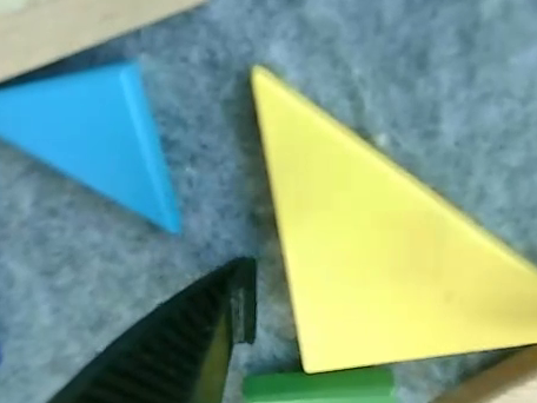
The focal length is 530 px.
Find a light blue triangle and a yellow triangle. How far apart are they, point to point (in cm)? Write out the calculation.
Light blue triangle: at (87, 132), depth ≈ 9.5 cm
Yellow triangle: at (383, 232), depth ≈ 10.4 cm
Difference in the image plane ≈ 5.8 cm
Depth difference = 10.4 - 9.5 = 0.9 cm
Straight-line distance = √(difference in the image plane² + depth difference²) = √(5.8² + 0.9²) = 5.9 cm
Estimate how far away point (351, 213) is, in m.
0.10
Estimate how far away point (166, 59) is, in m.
0.10
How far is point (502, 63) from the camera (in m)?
0.10
